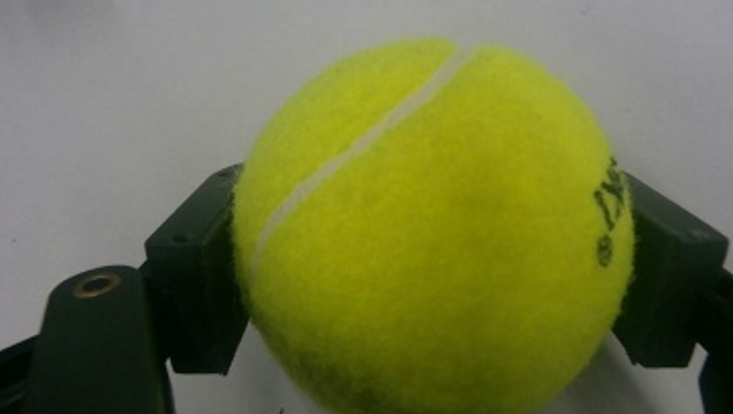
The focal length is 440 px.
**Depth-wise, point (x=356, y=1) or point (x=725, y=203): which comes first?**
point (x=725, y=203)

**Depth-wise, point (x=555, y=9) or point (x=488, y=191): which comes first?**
point (x=488, y=191)

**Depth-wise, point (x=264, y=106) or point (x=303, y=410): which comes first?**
point (x=303, y=410)

